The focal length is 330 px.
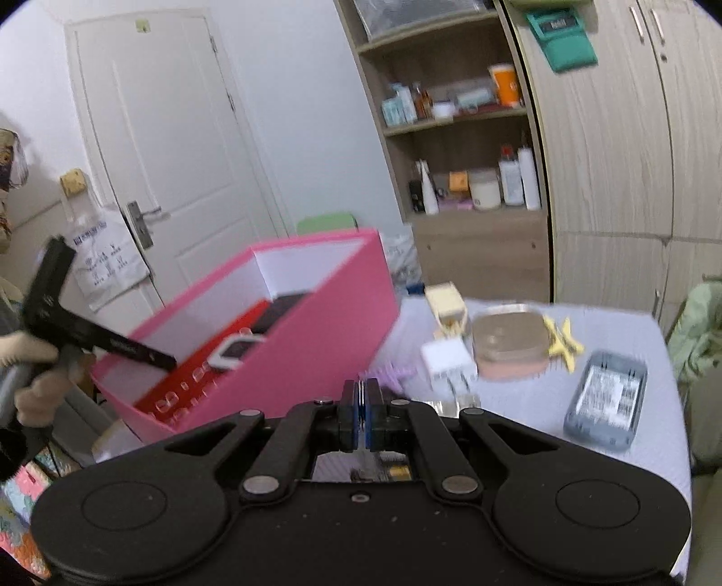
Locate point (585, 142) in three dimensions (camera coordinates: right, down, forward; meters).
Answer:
(0.575, -0.431, 0.629)

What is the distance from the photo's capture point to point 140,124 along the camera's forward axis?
0.998 meters

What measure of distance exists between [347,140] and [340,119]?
0.105 m

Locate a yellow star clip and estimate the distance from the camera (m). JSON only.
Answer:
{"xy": [562, 342], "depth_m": 0.254}

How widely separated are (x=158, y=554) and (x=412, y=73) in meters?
1.335

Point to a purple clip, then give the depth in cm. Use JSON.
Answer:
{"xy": [387, 374], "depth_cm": 30.2}

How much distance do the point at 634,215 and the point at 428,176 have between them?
26.11 inches

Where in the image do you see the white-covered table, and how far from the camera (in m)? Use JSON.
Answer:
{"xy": [533, 405], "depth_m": 0.227}

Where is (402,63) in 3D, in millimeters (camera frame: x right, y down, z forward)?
(156, -906, 973)

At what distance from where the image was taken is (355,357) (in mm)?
310

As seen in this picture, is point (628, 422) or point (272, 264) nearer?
point (628, 422)

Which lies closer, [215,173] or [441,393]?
[441,393]

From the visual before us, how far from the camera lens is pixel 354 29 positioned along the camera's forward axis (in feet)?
2.557

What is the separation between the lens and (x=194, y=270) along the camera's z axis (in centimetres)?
130.9

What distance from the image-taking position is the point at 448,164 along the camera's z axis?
1.151 m

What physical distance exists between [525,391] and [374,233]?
214 mm

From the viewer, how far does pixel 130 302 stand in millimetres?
1075

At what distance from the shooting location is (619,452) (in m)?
0.162

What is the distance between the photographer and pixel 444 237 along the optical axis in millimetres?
1041

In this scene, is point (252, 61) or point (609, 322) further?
point (252, 61)

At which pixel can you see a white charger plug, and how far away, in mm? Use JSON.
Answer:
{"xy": [446, 360], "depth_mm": 278}

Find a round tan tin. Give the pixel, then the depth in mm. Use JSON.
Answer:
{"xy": [510, 342], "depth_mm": 264}
